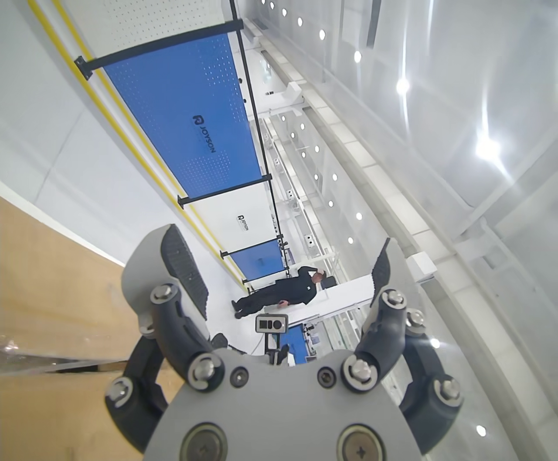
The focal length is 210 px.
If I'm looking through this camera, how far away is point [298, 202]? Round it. 8.08 metres
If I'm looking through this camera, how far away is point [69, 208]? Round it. 1.02 metres
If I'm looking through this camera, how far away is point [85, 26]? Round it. 1.18 metres
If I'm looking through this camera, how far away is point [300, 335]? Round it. 6.24 metres
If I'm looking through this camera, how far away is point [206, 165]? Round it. 2.24 metres
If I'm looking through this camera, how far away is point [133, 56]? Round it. 1.40 metres
